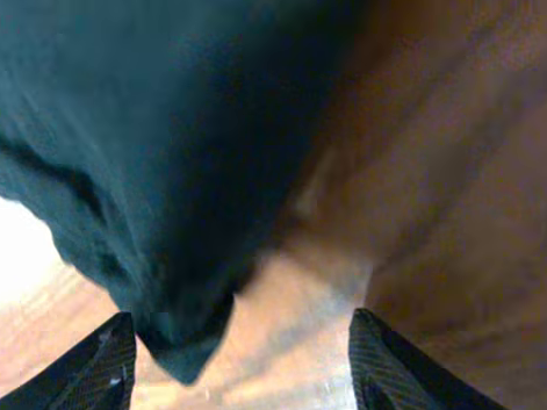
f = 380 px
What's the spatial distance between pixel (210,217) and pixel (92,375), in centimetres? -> 6.2
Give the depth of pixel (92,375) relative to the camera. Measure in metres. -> 0.067
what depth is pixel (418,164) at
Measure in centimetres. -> 9.3
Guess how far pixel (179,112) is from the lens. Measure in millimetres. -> 115
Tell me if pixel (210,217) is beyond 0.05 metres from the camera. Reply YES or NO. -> YES
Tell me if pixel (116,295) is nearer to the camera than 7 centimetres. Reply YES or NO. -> NO
